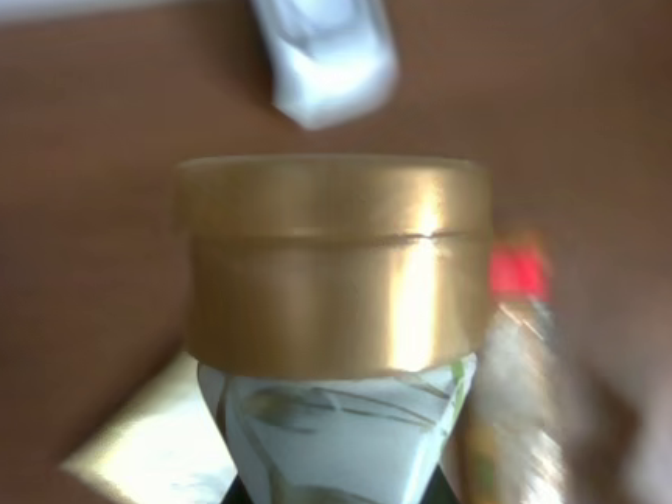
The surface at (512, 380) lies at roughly 42.3 cm from the camera.
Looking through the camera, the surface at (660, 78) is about 59.6 cm away.
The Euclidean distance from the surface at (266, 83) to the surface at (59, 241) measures 22.0 cm.
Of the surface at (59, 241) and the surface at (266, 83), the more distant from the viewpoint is the surface at (266, 83).
